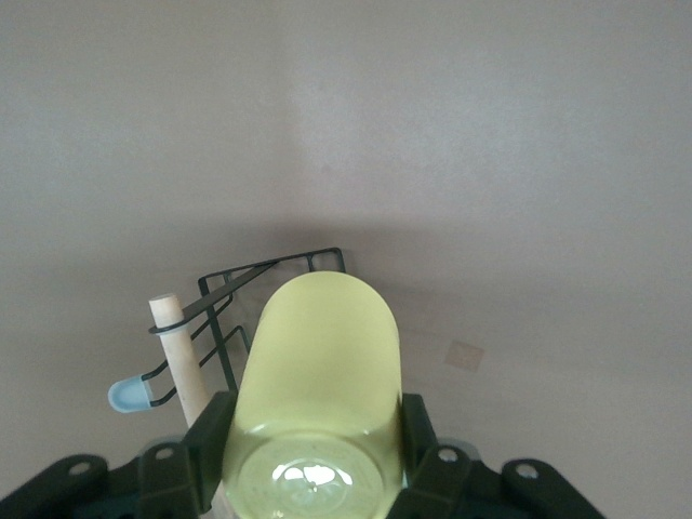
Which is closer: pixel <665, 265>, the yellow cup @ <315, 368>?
the yellow cup @ <315, 368>

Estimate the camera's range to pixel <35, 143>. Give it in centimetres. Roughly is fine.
38cm

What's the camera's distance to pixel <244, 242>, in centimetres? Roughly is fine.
37cm

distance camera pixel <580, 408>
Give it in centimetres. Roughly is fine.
36cm

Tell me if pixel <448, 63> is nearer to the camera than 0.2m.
no

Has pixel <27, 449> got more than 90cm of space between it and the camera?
no

